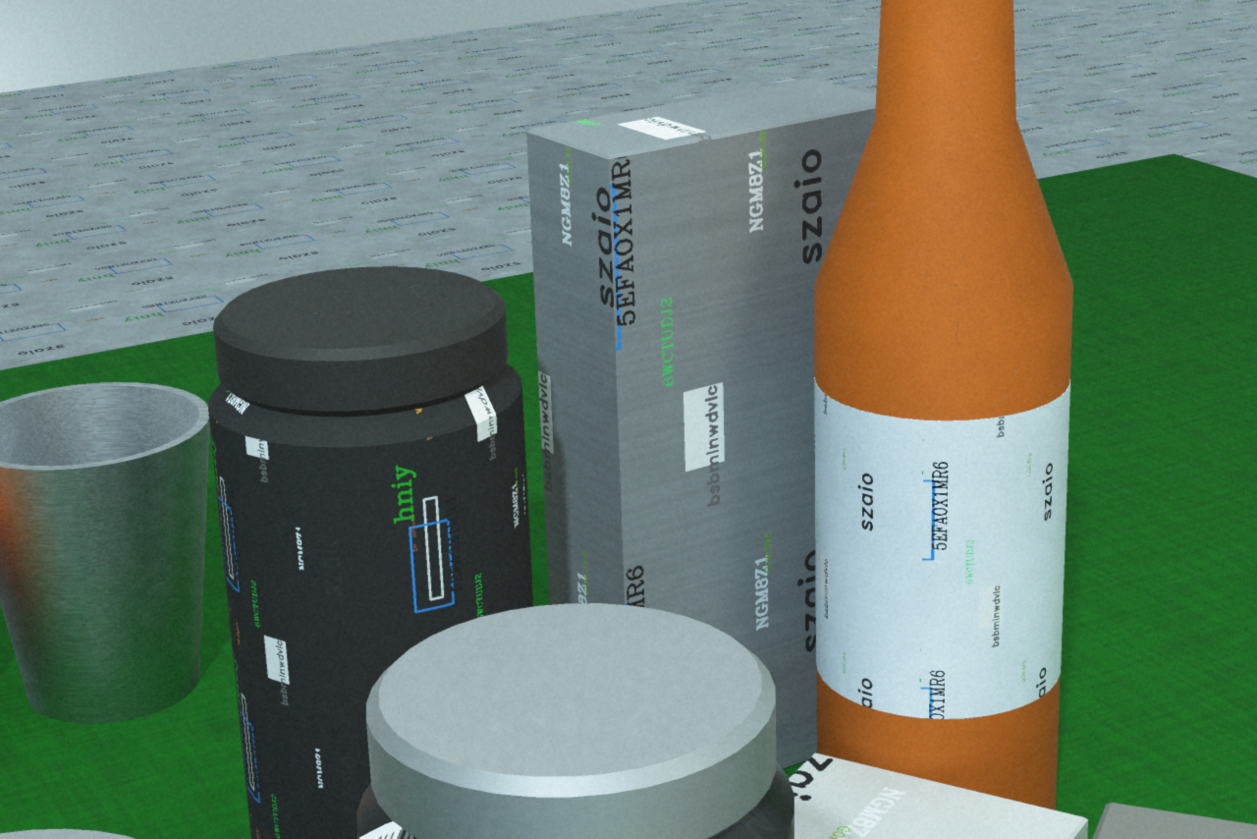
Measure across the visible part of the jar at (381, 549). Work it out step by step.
Real span ≈ 6.7 cm
Opposite edges: (224, 566), (529, 535)
Apparent span = √((529 - 224)² + (566 - 535)²) = 307 px
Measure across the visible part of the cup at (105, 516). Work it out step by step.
Real span ≈ 9.8 cm
Opposite edges: (105, 383), (105, 722)
Apparent span = 722 - 383 = 339 px
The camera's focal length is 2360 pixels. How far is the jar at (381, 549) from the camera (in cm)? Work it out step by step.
Distance from the camera = focal length · real span / apparent span = 2360 · 6.7 / 307 = 51.5 cm
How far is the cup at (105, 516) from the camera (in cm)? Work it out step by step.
Distance from the camera = focal length · real span / apparent span = 2360 · 9.8 / 339 = 68.2 cm
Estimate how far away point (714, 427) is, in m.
0.57
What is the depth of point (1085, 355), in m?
0.92
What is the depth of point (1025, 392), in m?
0.53
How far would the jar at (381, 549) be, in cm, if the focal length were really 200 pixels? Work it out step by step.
Distance from the camera = focal length · real span / apparent span = 200 · 6.7 / 307 = 4.4 cm
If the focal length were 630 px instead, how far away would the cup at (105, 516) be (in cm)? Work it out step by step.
Distance from the camera = focal length · real span / apparent span = 630 · 9.8 / 339 = 18.2 cm
